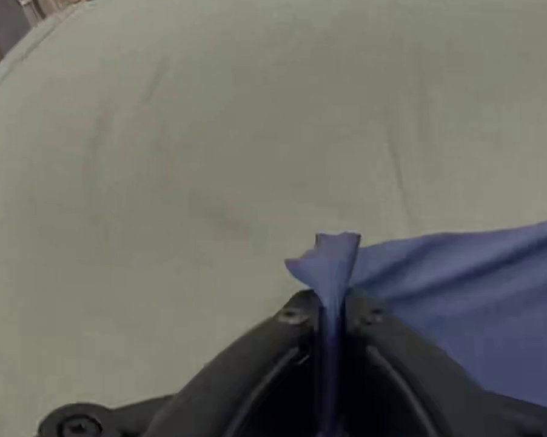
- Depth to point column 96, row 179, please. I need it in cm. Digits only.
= 28.8
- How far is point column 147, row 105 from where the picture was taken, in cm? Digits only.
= 32.6
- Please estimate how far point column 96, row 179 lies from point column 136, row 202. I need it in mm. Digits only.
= 64
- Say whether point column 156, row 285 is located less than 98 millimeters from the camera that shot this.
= No.
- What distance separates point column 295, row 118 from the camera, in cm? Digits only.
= 25.9
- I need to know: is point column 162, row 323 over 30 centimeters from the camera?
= No.
